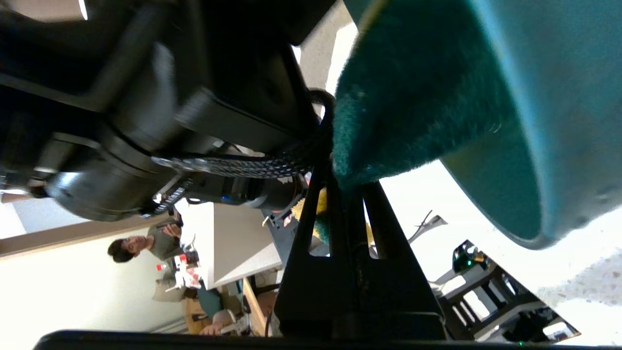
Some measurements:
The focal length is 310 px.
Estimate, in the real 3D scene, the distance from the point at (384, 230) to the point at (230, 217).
1569 mm

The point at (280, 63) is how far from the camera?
128 mm

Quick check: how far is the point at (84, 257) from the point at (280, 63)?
3750 mm

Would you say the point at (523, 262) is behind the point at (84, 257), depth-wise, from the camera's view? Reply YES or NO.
NO

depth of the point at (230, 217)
1590 mm

